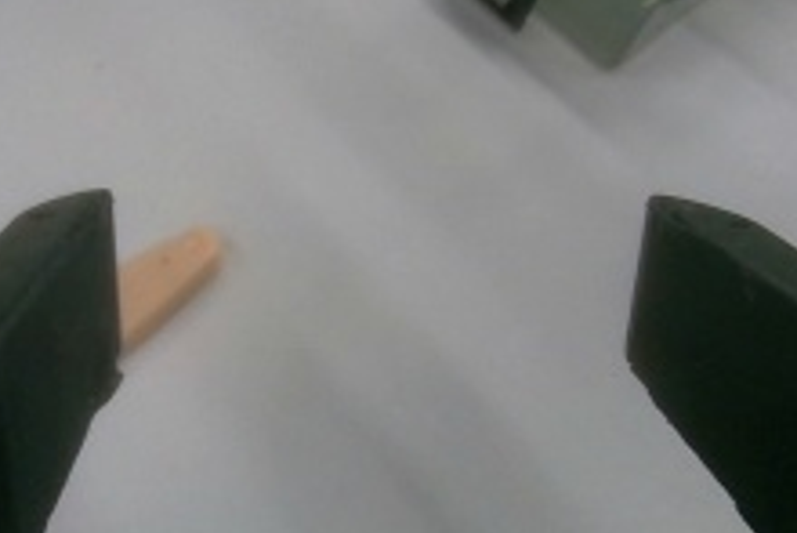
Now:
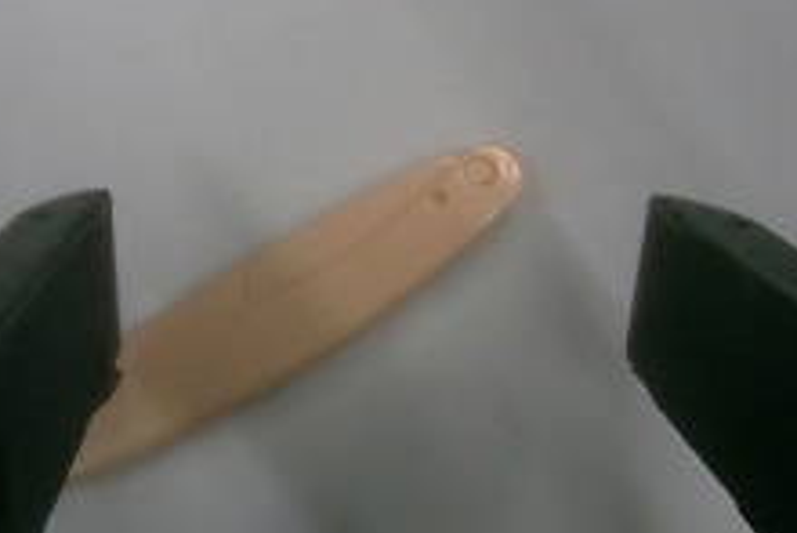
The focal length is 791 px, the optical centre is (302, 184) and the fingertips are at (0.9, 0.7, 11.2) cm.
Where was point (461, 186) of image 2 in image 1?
[181, 251]
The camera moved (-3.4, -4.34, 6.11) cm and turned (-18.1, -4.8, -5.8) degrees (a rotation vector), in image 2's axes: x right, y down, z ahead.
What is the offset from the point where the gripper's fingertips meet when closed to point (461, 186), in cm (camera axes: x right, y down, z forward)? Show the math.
Same point in image 1: (181, 251)
Lens distortion: small
Without the rotation = (181, 251) rotated by (18.1, 4.8, 5.8) degrees = (253, -11)
Disparity in x = 253 - 461 = -208 px
Pixels from centre = 253 - 302 = -49 px
Depth = (focal length × move right - pixels from centre × move ahead) / disparity = (791 × (-3.4) - (-49) × 6.11) / (-208) = (-2689.4 - (-299.39)) / (-208) = -2390.01 / (-208) = 11.5 cm
Right of the camera = (x - centre x) × depth / focal length = (461 - 302) × 11.5 / 791 = 2.3 cm
Down from the camera = (y - centre y) × depth / focal length = (186 - 184) × 11.5 / 791 = 0.0 cm
From the fingertips = (right, down, depth) - fingertips = (2.3, 0.0, 11.5) - (0.9, 0.7, 11.2) = (1.4, -0.7, 0.3) cm
Between the fingers? yes
